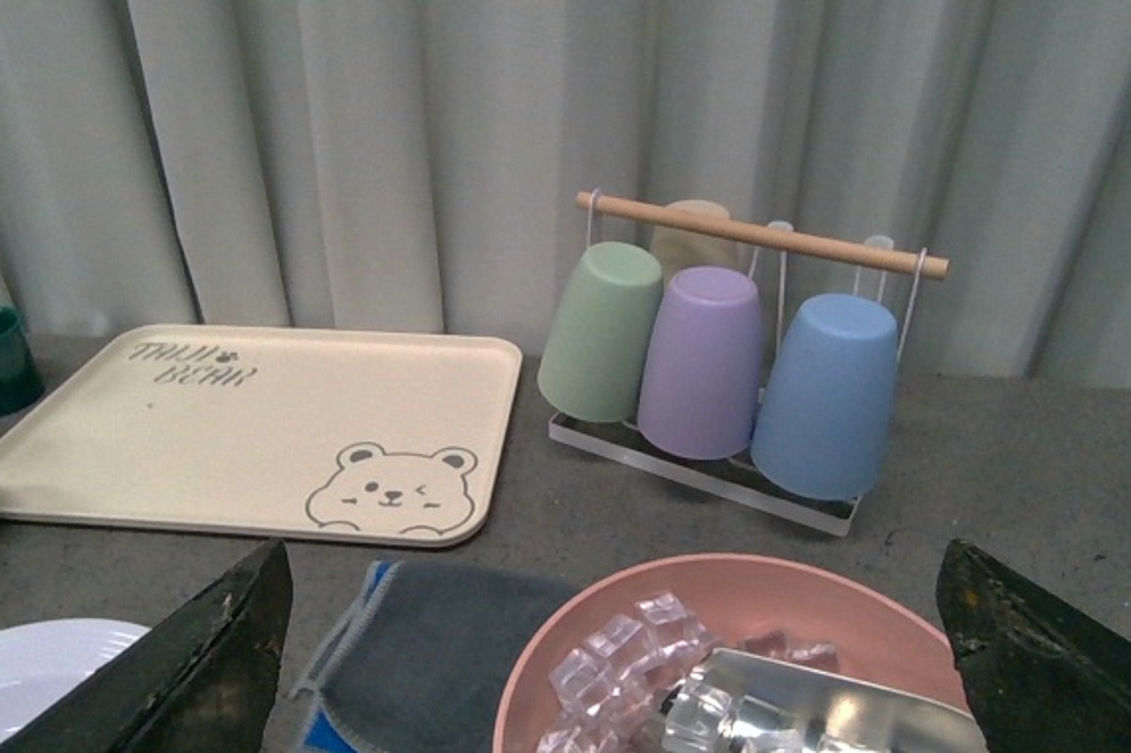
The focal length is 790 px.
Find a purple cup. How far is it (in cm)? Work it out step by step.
Position in the image: (702, 373)
Opposite edges: (689, 458), (720, 269)
Apparent size = √((720 - 689)² + (458 - 269)²) = 192 px
Physical size ≈ 12.1 cm
Distance from the camera = focal length · physical size / apparent size = 790 · 12.1 / 192 = 49.8 cm
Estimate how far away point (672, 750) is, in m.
0.310
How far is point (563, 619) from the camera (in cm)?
33.3
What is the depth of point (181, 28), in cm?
58.1
